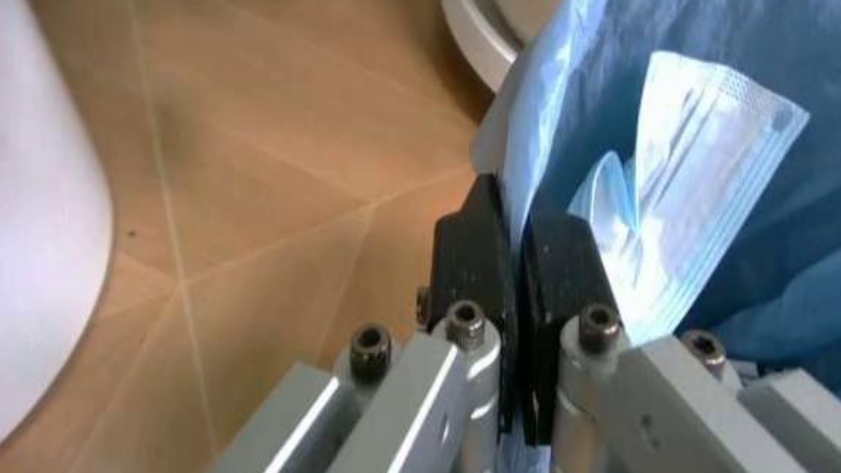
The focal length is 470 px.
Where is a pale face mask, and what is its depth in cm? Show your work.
Position in the image: (665, 214)
Edges: (603, 155), (734, 236)
Span in pixels = sqrt((734 - 603)^2 + (236 - 155)^2) = 154 px
True span: about 7.0 cm
Distance from the camera = focal length * true span / span in pixels = 470 * 7.0 / 154 = 21.4 cm
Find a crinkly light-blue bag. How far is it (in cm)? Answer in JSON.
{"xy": [822, 287], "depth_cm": 22.5}
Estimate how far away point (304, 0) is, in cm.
65.3
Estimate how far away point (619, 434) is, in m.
0.08
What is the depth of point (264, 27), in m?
0.62
